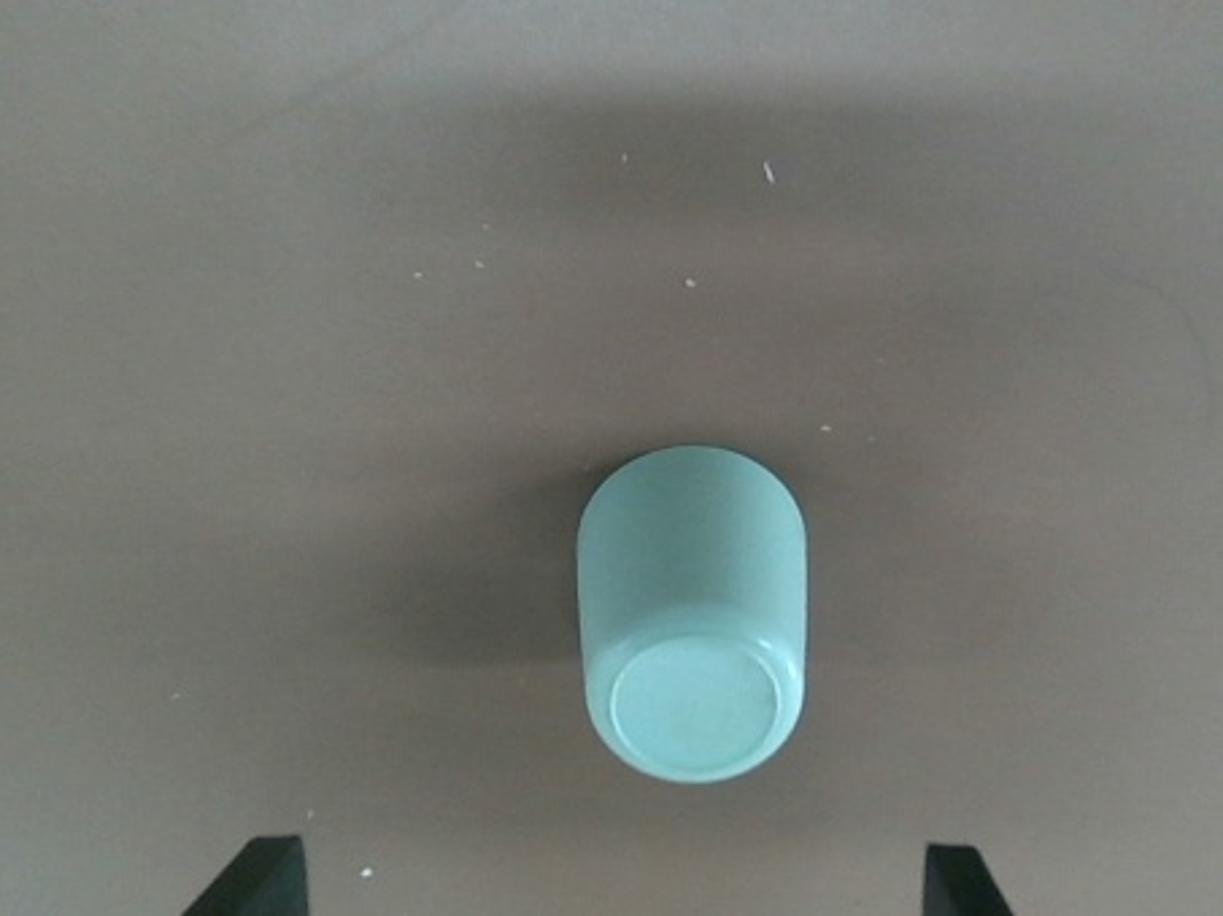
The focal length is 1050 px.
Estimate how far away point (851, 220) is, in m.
0.299
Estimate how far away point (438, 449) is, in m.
0.327
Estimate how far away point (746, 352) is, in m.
0.315
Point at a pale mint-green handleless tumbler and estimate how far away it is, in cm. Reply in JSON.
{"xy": [689, 614], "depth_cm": 26.0}
